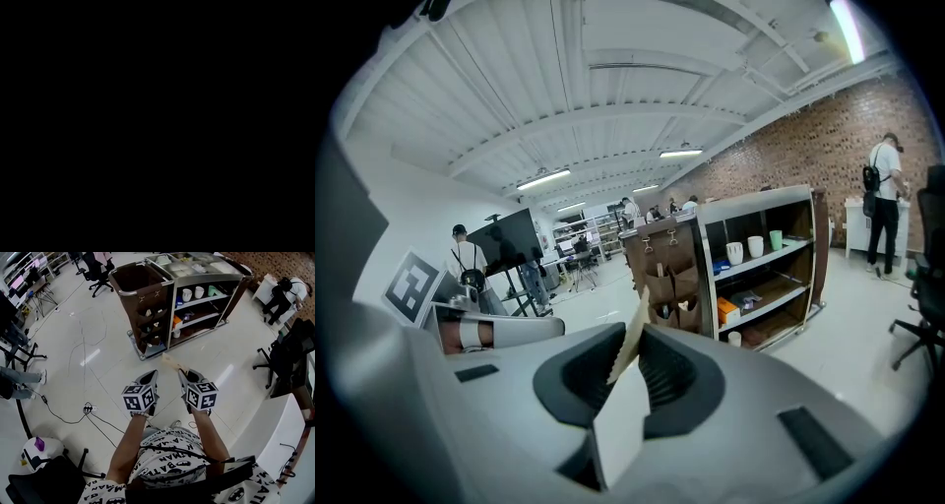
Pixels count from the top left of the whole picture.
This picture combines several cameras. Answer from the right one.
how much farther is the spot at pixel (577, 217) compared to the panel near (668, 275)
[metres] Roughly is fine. About 3.9 m.
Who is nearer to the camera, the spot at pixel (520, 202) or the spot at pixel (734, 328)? The spot at pixel (734, 328).
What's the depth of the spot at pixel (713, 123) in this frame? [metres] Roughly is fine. About 2.3 m.
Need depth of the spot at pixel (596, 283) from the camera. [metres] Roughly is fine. About 3.3 m.
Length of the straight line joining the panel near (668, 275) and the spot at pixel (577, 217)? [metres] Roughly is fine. About 4.5 m.
